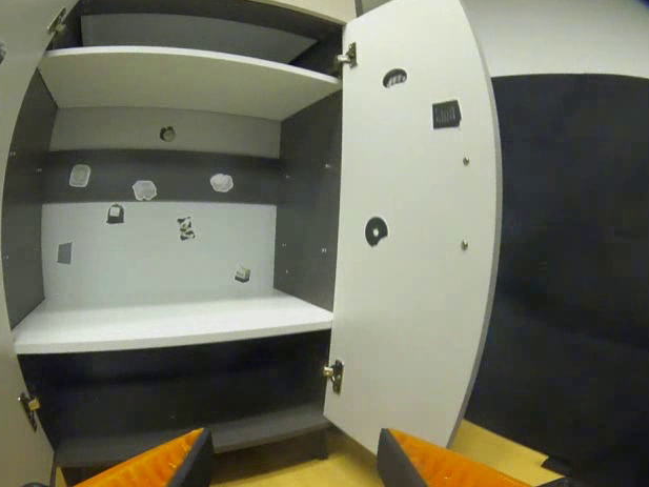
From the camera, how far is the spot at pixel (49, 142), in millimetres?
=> 438 millimeters
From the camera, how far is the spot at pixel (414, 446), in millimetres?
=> 113 millimeters
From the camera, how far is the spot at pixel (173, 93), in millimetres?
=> 507 millimeters
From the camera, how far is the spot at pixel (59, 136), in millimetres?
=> 450 millimeters
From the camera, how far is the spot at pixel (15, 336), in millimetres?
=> 265 millimeters
